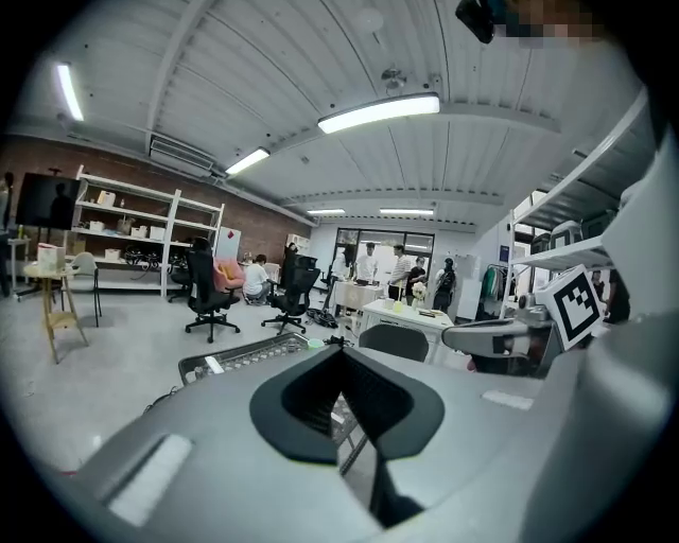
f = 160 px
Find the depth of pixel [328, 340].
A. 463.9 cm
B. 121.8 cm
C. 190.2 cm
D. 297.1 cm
C
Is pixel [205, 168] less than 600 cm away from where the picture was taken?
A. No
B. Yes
B
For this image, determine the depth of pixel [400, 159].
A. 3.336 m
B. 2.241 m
B
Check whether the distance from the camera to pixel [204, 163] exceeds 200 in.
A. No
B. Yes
A
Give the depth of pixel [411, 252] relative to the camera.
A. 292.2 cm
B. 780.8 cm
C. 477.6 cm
C
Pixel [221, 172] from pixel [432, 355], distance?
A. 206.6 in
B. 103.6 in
A
